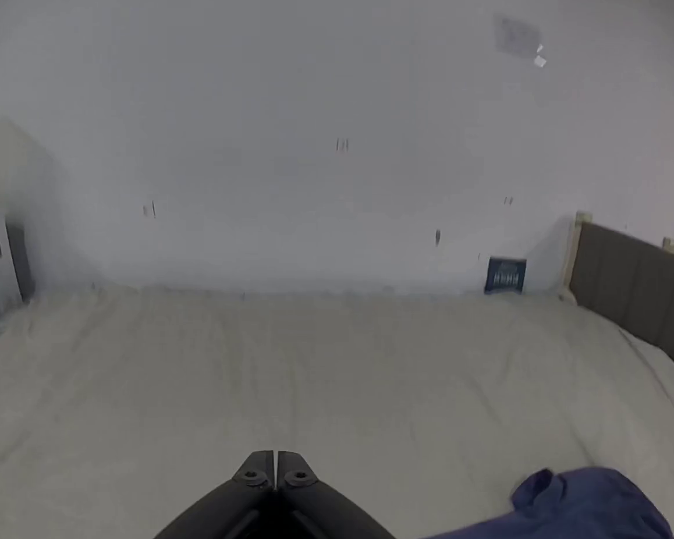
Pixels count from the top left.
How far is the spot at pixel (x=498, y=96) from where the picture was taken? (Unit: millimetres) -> 1005 millimetres
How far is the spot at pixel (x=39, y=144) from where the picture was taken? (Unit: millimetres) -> 852 millimetres
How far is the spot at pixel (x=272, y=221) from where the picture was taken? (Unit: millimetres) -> 1049 millimetres
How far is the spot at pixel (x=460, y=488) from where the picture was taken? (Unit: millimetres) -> 349 millimetres
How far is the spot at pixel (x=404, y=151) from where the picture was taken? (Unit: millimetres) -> 1031 millimetres
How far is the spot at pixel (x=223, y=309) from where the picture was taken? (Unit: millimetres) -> 831 millimetres
